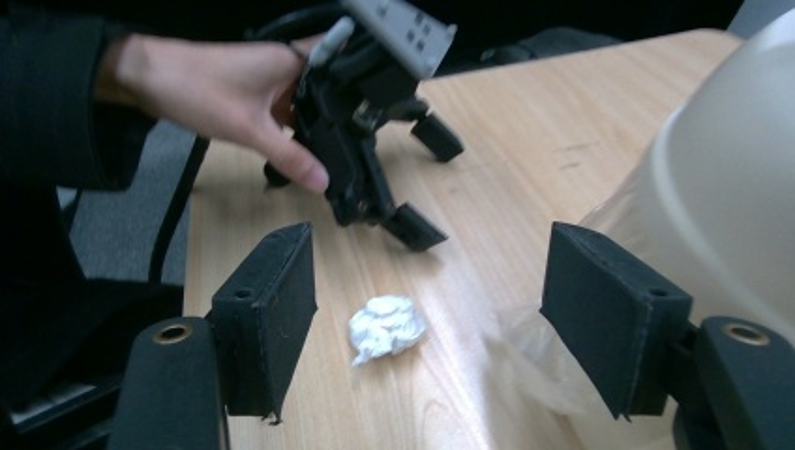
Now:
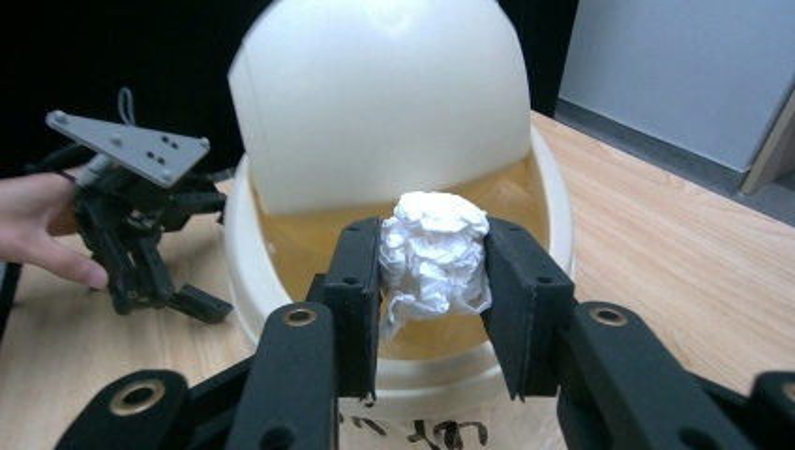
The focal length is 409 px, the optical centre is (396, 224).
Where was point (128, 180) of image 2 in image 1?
[375, 65]
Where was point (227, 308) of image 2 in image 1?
[440, 238]
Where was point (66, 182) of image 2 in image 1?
[293, 58]
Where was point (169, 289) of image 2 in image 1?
[392, 206]
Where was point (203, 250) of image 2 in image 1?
[384, 163]
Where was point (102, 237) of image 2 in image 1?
[328, 131]
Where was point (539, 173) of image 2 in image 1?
out of view
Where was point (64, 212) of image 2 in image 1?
[285, 95]
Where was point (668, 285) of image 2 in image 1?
out of view
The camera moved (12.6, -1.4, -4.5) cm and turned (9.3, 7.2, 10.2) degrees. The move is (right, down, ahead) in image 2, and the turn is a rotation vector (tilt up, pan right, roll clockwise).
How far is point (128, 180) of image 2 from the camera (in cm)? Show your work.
Same point in image 1: (375, 65)
Lens distortion: small
Without the rotation = (375, 65) rotated by (-9.3, -7.2, -10.2) degrees = (304, 146)
Shift in x = 304 - 128 = 176 px
Pixels from centre = 304 - 396 = -92 px
Depth = (focal length * move right - pixels from centre * move ahead) / shift = (409 * 12.6 - (-92) * (-4.5)) / 176 = (5153.4 - 414) / 176 = 4739.4 / 176 = 26.9 cm
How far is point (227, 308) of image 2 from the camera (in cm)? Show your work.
Same point in image 1: (440, 238)
Lens distortion: small
Without the rotation = (440, 238) rotated by (-9.3, -7.2, -10.2) degrees = (397, 301)
Shift in x = 397 - 227 = 170 px
Pixels from centre = 397 - 396 = 1 px
Depth = (focal length * move right - pixels from centre * move ahead) / shift = (409 * 12.6 - 1 * (-4.5)) / 170 = (5153.4 - (-4.5)) / 170 = 5157.9 / 170 = 30.3 cm
